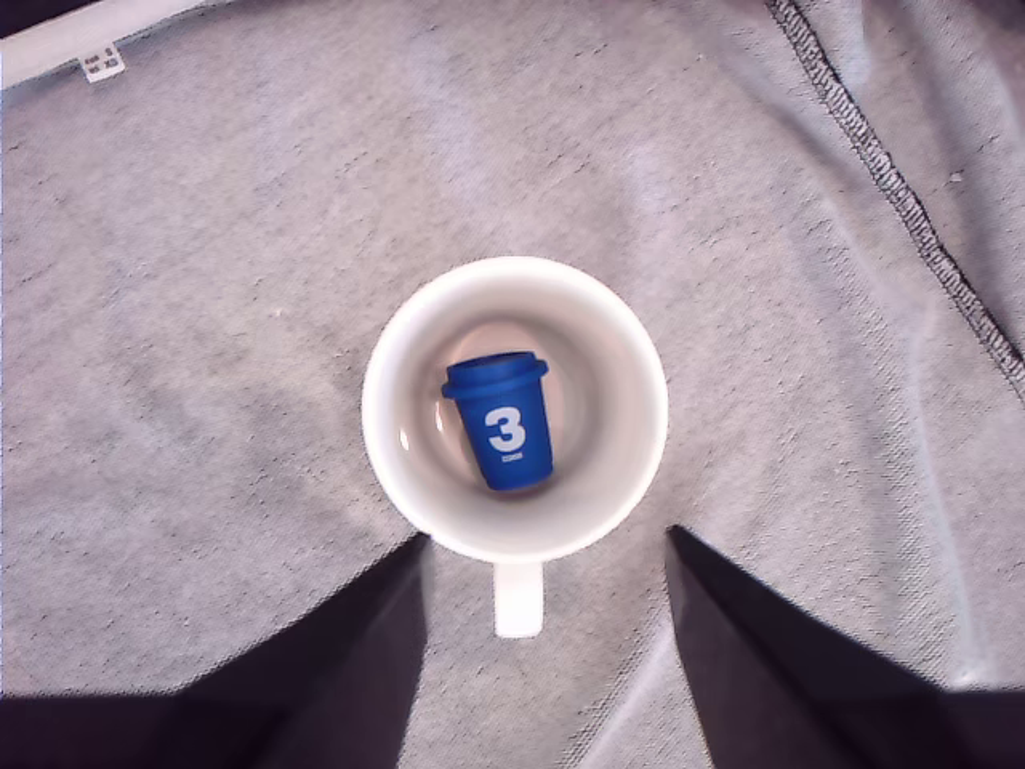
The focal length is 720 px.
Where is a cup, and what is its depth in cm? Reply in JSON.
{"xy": [506, 303], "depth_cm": 22.4}
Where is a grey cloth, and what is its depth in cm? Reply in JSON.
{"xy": [226, 212], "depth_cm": 27.0}
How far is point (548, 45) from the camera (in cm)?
27.7
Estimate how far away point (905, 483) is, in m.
0.281
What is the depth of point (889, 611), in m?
0.281
